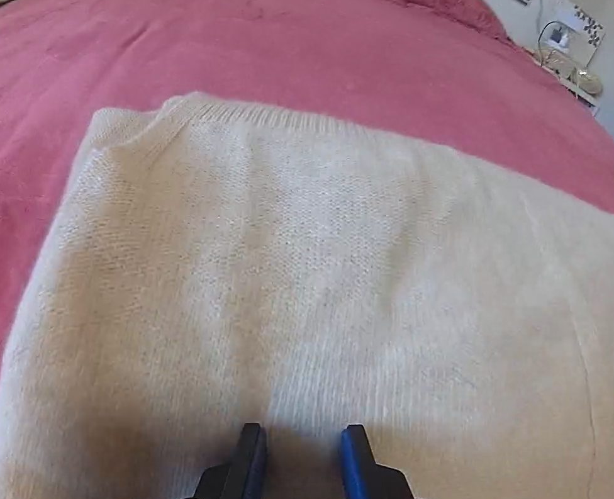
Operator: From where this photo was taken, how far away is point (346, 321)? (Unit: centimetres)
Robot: about 14.4 cm
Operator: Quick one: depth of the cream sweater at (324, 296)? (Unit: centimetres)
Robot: about 14.8 cm
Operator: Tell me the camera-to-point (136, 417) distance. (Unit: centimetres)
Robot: about 10.4 cm
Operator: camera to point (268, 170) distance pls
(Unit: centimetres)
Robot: about 18.6 cm
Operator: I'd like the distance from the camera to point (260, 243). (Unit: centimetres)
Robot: about 15.8 cm
